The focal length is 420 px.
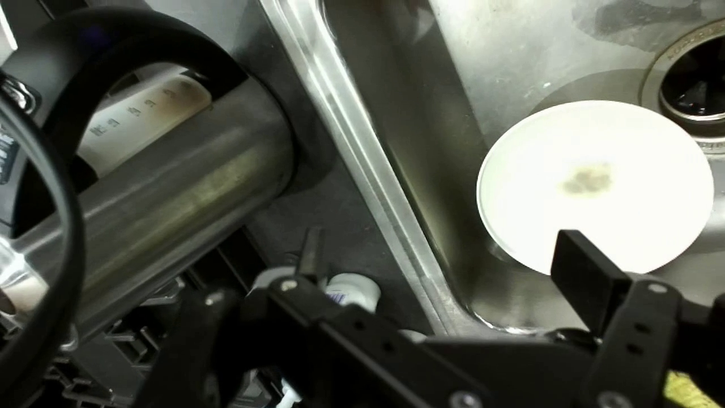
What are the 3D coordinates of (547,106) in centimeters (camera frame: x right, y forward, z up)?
(17.8, 40.1, 9.5)

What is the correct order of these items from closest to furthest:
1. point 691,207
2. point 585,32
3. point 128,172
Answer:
1. point 128,172
2. point 691,207
3. point 585,32

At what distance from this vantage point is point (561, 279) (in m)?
0.154

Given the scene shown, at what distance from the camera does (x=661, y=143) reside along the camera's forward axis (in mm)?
321

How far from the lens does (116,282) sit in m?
0.252

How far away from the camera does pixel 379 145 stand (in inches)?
13.40

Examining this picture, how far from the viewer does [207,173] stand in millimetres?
303

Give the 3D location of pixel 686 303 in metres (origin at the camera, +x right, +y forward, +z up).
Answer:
(0.091, 0.116, -0.028)

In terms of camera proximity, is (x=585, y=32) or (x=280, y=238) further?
(x=280, y=238)

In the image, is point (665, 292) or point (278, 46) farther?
point (278, 46)

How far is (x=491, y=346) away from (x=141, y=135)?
262mm

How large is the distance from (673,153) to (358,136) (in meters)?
0.244

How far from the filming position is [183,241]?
293mm

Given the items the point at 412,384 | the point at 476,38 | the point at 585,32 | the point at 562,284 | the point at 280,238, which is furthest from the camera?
the point at 280,238

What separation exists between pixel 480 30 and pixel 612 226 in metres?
0.219

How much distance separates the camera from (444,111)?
1.390 ft

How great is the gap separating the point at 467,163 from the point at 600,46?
15.9cm

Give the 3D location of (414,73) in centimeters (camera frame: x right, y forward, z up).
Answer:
(5.0, 39.9, 12.6)

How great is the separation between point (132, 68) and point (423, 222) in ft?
0.803

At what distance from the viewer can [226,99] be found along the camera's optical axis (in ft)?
1.084

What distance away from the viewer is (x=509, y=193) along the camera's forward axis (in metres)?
0.396

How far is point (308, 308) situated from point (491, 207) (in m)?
0.327

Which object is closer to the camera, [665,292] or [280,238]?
[665,292]
